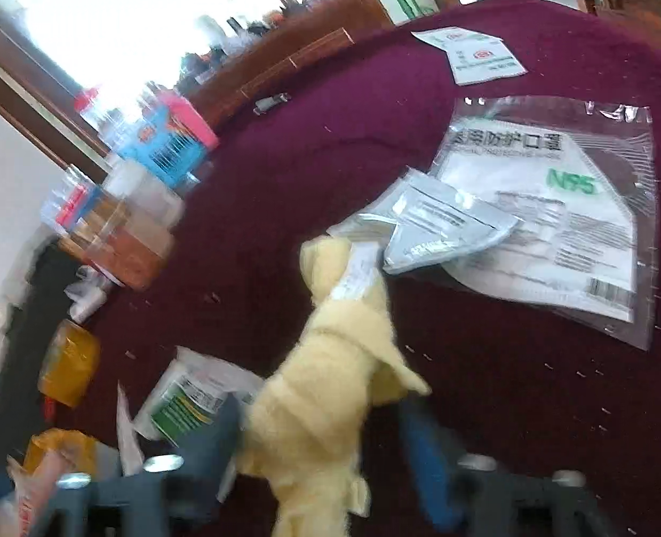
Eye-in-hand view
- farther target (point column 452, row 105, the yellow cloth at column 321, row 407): point column 452, row 105
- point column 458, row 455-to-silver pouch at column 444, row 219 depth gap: 0.08 m
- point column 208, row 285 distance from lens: 0.25 m
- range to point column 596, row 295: 0.09 m
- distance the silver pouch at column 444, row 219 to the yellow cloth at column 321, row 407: 0.11 m
